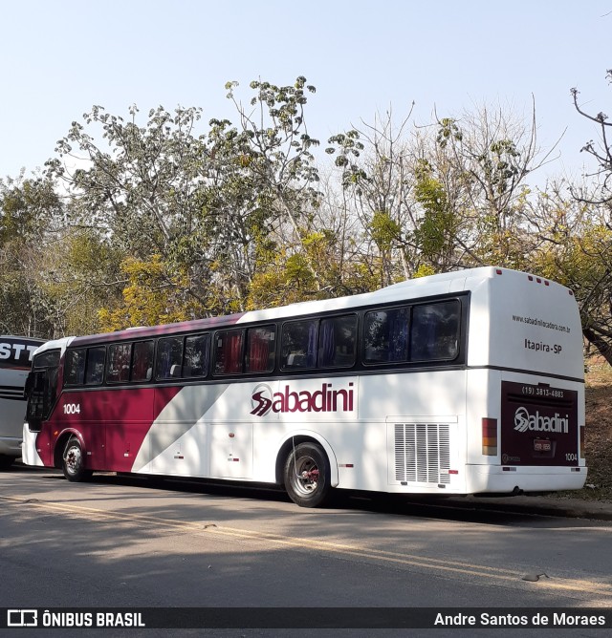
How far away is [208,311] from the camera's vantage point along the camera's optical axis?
2498cm

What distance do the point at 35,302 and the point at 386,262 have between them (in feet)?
85.5

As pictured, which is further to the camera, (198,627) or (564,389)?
(564,389)

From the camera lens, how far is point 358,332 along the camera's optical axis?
12.7 meters

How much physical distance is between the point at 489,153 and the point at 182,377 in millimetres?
10723

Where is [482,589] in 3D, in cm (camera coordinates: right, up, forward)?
(139, -213, 672)

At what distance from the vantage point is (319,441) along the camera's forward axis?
1305 cm

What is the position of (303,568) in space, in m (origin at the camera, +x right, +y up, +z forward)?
(-0.02, -2.23, 7.61)

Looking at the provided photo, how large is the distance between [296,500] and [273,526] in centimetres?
286

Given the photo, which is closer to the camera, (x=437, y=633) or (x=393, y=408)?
(x=437, y=633)

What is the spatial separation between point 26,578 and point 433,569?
11.6ft

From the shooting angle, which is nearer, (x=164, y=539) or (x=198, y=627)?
(x=198, y=627)

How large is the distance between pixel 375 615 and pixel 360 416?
21.6ft

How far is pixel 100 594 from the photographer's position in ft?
21.8

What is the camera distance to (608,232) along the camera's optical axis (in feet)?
51.0

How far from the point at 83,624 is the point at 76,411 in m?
12.8

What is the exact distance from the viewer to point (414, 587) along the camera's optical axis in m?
6.81

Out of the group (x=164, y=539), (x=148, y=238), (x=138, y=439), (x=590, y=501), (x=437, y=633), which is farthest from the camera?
(x=148, y=238)

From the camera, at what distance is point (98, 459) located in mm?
17516

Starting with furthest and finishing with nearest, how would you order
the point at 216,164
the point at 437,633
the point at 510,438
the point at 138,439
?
the point at 216,164
the point at 138,439
the point at 510,438
the point at 437,633

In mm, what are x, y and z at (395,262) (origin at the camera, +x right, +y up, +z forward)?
(2186, 1391, 20906)

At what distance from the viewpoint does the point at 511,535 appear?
1009cm

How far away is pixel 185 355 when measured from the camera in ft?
51.5
